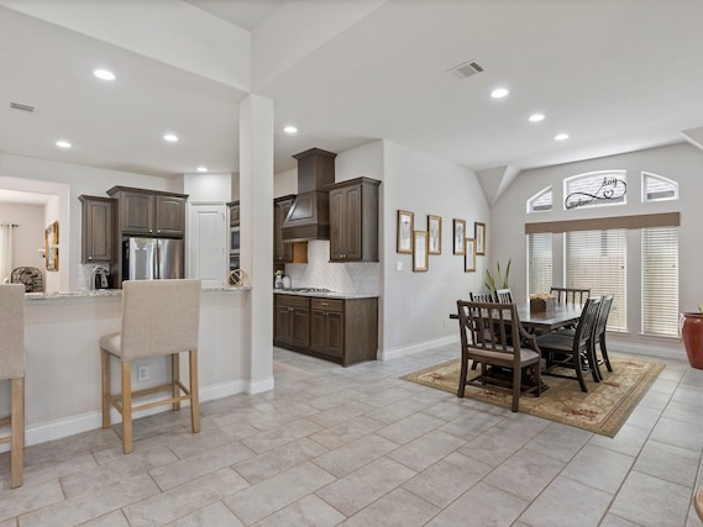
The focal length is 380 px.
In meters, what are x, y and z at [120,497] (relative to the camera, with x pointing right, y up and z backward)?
(-1.22, -1.24, -2.06)

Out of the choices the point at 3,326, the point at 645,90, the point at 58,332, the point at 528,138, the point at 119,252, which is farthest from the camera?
the point at 119,252

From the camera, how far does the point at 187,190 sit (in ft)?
23.8

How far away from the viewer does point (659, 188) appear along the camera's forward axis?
5.42 meters

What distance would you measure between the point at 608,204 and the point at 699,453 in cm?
432

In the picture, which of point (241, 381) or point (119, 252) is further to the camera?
point (119, 252)

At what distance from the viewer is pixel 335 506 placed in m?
1.97

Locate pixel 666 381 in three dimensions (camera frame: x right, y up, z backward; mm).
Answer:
(3400, -1278, -4051)

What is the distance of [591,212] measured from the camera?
19.6 ft

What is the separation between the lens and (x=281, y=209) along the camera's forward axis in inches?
253

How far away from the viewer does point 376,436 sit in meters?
2.80

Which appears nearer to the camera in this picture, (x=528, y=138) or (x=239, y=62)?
(x=239, y=62)

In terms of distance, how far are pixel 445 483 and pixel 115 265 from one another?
6.32 metres

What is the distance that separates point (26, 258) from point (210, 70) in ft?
28.3

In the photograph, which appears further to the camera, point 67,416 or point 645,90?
point 645,90

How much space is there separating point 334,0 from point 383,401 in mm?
3315

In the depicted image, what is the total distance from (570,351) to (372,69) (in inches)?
128

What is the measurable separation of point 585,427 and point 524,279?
4133 millimetres

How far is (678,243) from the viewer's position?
5.21 metres

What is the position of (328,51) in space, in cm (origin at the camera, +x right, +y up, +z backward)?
(-18, 167, -301)

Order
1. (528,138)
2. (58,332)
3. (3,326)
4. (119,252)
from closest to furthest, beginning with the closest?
(3,326) < (58,332) < (528,138) < (119,252)

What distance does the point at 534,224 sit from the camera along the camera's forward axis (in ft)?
21.6

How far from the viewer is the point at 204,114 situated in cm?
437
